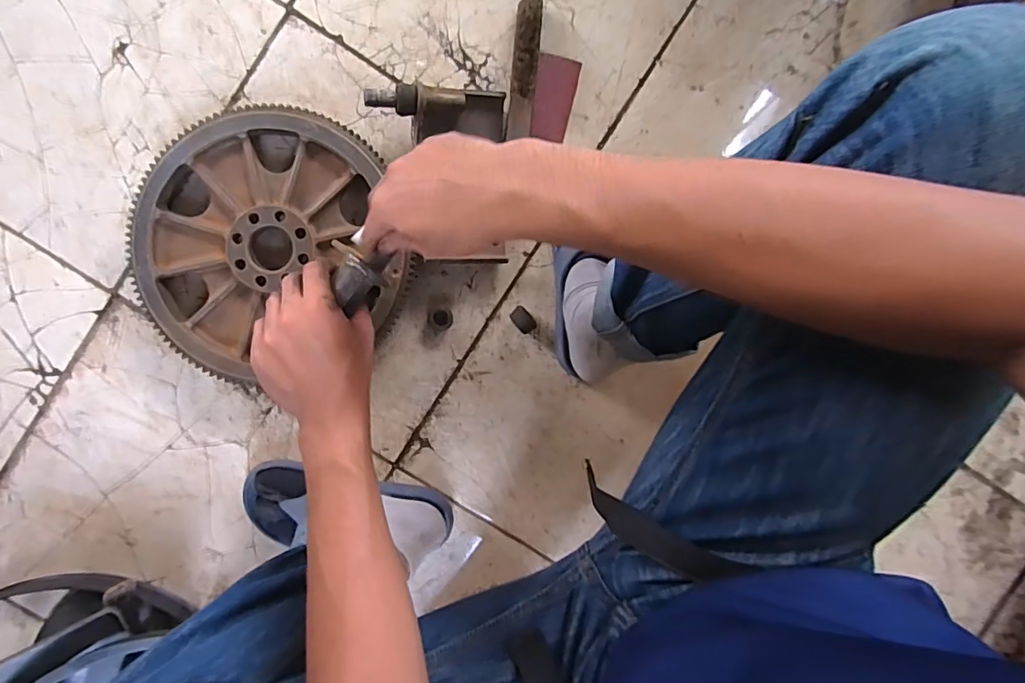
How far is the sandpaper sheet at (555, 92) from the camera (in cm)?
62.4
